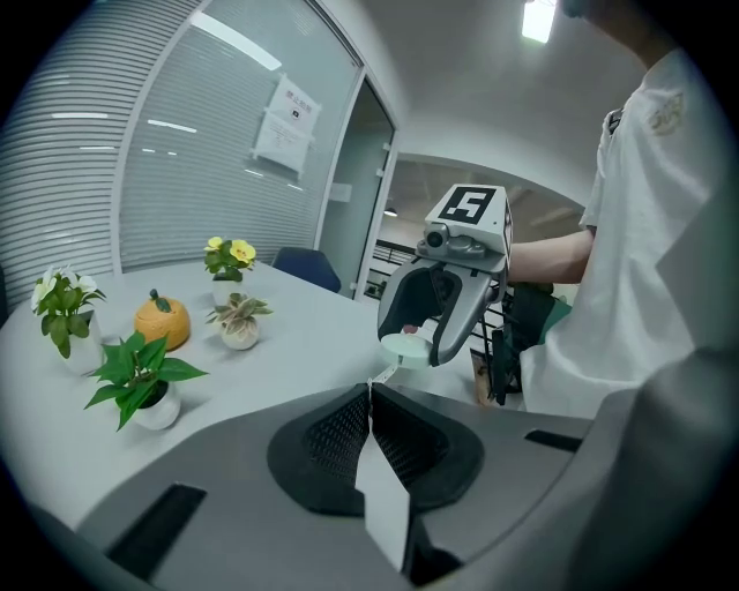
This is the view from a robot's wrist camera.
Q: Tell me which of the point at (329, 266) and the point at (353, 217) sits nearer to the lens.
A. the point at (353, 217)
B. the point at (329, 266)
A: B
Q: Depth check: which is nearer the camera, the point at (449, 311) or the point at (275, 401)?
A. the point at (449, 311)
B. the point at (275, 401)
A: A
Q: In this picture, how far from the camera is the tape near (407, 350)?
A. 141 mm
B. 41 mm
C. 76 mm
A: A
